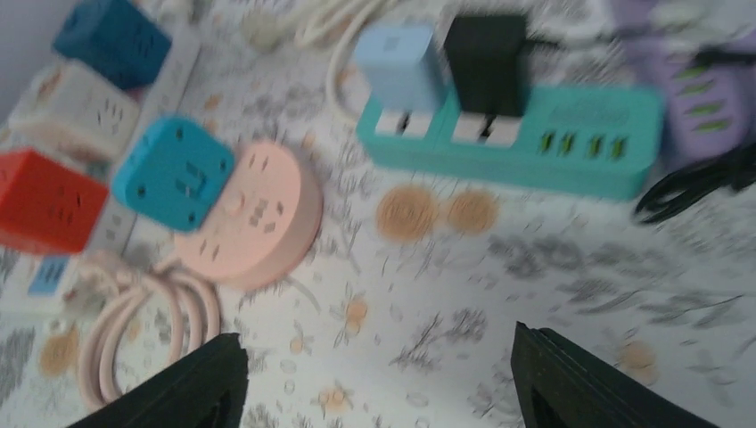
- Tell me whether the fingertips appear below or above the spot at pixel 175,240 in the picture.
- In the picture, the fingertips are below the spot at pixel 175,240.
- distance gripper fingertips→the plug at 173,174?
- 19.2 cm in a straight line.
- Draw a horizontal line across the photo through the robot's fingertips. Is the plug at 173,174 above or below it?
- The plug at 173,174 appears above the robot's fingertips in the photo.
